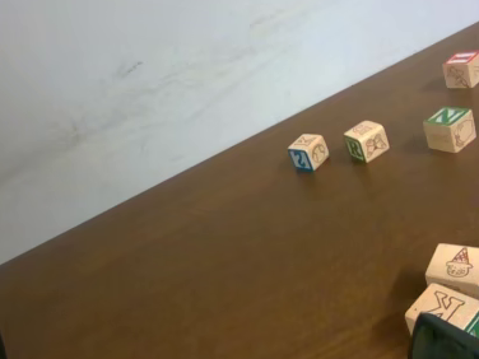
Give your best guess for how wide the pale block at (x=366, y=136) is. 4.0 centimetres, roughly.
